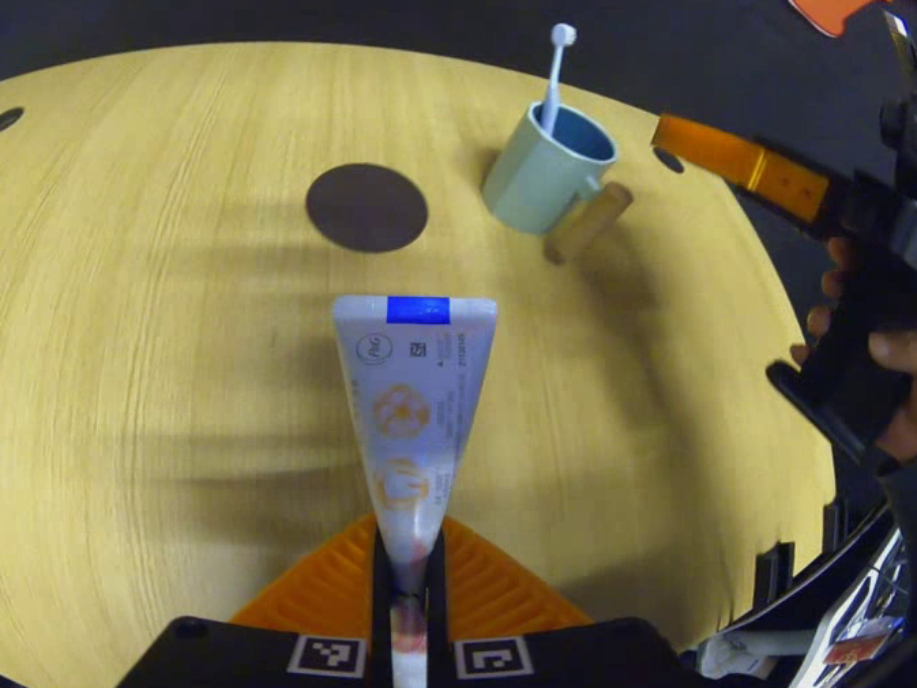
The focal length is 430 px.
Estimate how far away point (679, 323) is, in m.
0.339
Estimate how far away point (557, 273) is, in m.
0.328
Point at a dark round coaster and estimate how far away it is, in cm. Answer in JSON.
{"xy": [363, 198], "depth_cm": 31.5}
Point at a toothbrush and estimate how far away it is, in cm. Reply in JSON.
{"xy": [551, 102], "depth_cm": 27.1}
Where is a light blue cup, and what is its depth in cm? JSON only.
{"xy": [545, 173], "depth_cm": 28.3}
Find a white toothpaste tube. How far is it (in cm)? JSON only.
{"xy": [417, 341], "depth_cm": 10.7}
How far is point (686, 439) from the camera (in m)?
0.287
